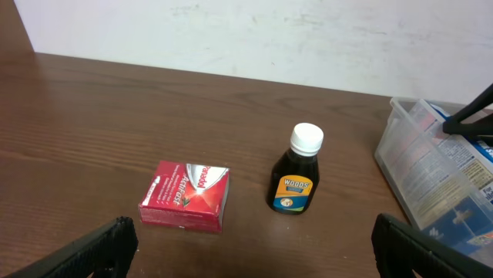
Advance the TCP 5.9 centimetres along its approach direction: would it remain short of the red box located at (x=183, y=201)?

yes

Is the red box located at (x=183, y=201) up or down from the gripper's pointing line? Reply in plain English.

Go down.

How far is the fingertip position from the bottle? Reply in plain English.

17 centimetres away.

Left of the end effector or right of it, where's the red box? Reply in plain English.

Left, as far as I can tell.

